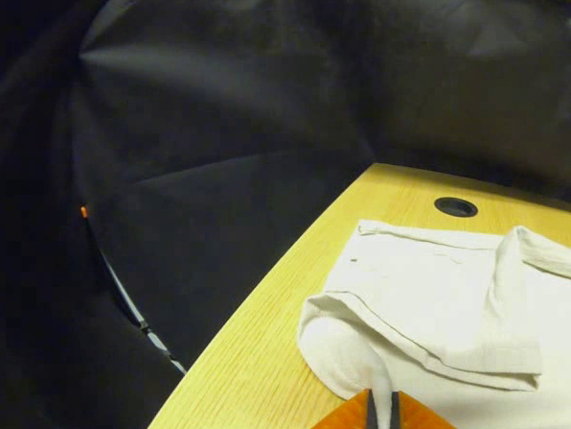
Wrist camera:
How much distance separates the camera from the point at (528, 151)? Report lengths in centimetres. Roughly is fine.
Close to 30 cm.
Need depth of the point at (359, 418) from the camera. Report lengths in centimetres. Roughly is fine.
Somewhere near 9 cm.
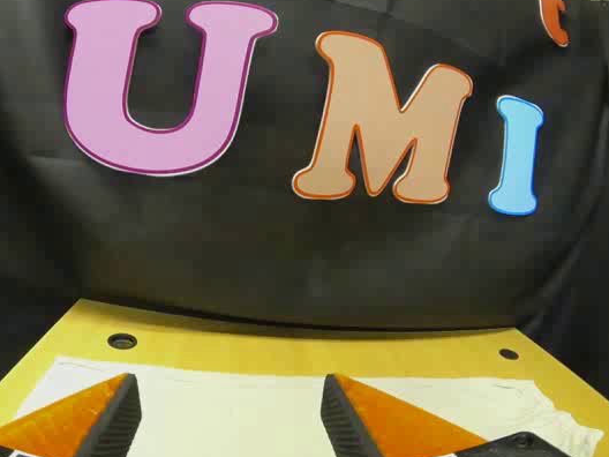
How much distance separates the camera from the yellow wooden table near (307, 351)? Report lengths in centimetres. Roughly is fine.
Close to 65 cm.
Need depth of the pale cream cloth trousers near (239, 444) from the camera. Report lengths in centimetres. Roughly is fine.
Somewhere near 39 cm.
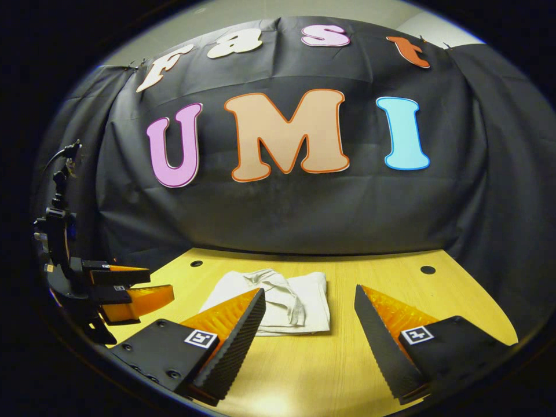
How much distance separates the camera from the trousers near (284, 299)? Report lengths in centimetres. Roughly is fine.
Close to 37 cm.
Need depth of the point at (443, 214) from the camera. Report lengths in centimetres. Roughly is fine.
Somewhere near 46 cm.
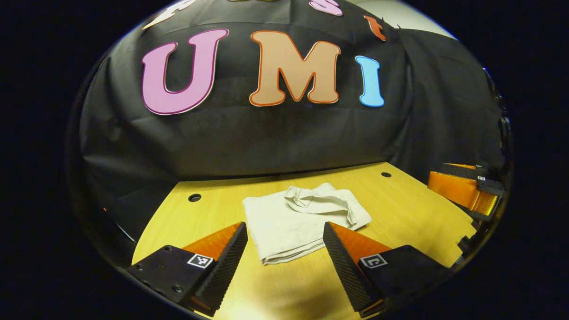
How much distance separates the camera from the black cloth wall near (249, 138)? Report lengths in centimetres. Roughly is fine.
Close to 46 cm.
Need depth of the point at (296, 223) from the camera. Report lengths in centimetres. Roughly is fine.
Somewhere near 33 cm.
